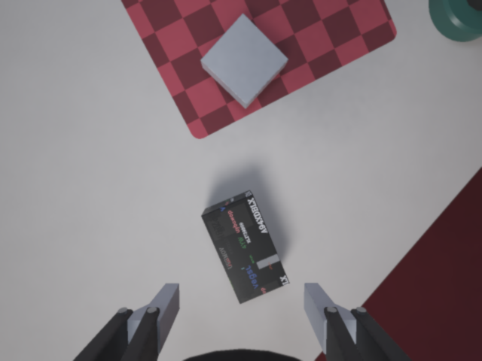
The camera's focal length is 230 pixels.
The box near <245, 247> is located 0.09 meters from the end effector's fingertips.
Along the gripper's pointing direction, the box near <244, 61> lies ahead of the fingertips by 0.11 meters.
Measured in the wrist cam image, the surface at <312, 101>'s vertical distance from the end effector's aim line is 0.16 meters up.
Right now, the surface at <474, 77> is 0.37 meters from the gripper tips.
For alignment with the surface at <312, 101>, the direction of travel is right.
